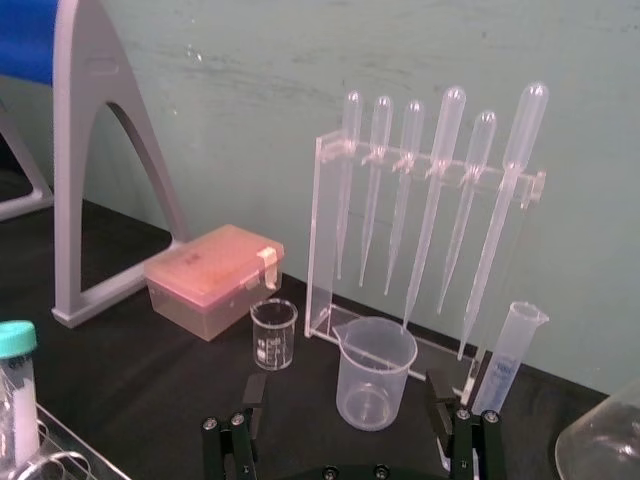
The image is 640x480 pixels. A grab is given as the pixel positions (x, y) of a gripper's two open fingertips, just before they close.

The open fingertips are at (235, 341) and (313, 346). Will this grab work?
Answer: Yes

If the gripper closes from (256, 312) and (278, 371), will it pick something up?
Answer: Yes

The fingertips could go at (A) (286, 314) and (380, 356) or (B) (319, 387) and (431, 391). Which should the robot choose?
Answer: B

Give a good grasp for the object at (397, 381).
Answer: [[316, 359], [425, 383]]

